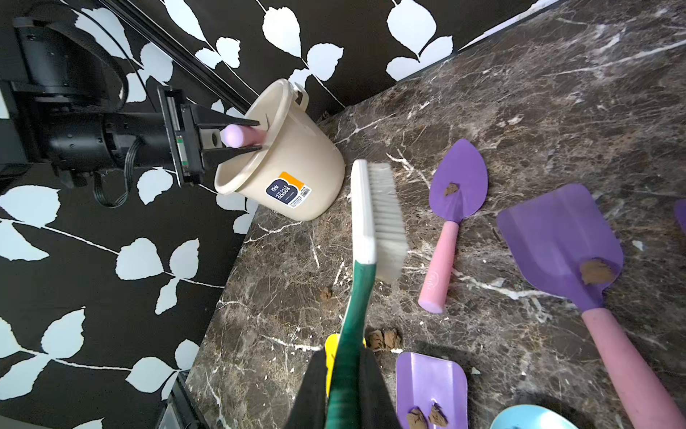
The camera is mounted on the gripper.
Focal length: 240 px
the purple pointed trowel at 458,177 depth estimate: 12.5 in
distance camera to the white-bristled brush at 376,212: 5.5 in
the square purple trowel at 560,237 z-depth: 8.7 in
straight-line distance the purple pointed trowel at 458,177 to the square purple trowel at 560,237: 4.9 in
